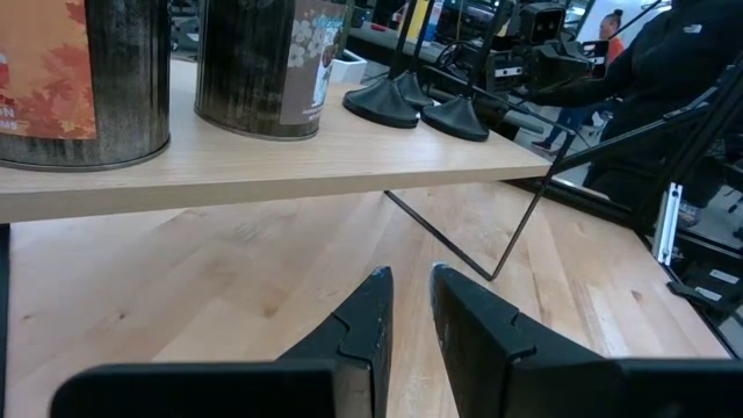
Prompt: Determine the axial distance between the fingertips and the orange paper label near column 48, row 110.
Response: ~0.031m

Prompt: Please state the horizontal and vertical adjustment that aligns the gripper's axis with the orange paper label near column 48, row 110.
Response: 0.119m left; 0.045m up

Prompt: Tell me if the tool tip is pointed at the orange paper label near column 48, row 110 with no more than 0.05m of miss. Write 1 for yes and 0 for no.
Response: 0

